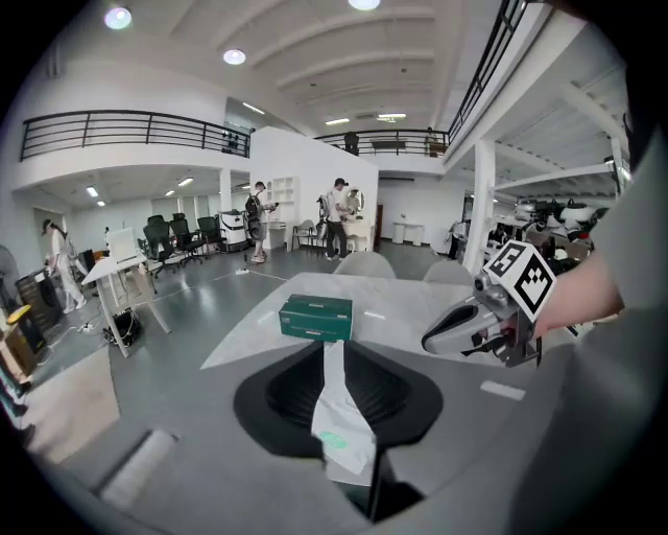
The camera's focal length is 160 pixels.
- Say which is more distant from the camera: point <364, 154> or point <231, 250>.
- Point <364, 154>
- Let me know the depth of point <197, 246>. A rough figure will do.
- 3.1m
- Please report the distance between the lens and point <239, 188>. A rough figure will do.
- 5.0m
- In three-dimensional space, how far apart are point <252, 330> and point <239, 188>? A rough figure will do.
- 6.4m
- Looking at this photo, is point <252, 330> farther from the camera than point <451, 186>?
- No
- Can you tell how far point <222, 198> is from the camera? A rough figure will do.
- 3.8m
